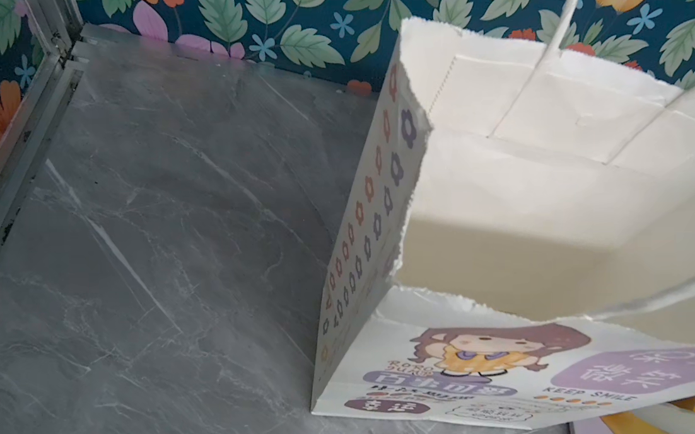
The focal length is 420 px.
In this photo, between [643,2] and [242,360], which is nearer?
[242,360]

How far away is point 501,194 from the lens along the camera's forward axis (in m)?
0.269

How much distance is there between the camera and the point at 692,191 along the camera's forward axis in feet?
0.793

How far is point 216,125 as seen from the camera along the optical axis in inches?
19.18

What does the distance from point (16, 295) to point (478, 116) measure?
37.4 centimetres

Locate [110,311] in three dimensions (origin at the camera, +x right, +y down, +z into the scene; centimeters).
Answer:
(-19.4, 7.6, 36.5)

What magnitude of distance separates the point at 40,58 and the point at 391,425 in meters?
0.546

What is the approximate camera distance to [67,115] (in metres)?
0.459

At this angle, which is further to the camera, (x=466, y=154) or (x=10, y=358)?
(x=10, y=358)

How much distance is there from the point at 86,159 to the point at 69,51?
168 millimetres

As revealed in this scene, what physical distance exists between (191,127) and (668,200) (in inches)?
17.18

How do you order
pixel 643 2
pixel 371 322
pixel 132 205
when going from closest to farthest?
pixel 371 322, pixel 132 205, pixel 643 2

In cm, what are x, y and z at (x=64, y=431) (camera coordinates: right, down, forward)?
(-20.5, 14.8, 31.4)

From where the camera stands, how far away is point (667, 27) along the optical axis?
1.612ft

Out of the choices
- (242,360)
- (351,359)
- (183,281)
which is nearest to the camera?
(351,359)

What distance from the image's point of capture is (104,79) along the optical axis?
492 millimetres

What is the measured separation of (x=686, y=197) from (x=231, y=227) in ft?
1.211

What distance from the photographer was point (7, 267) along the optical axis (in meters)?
0.371

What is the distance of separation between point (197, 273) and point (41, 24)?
0.343m

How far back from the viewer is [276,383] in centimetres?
35.5

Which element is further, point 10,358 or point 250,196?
point 250,196

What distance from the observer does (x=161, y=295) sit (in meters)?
0.378

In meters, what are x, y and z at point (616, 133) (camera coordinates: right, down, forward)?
(0.145, -0.041, 0.221)
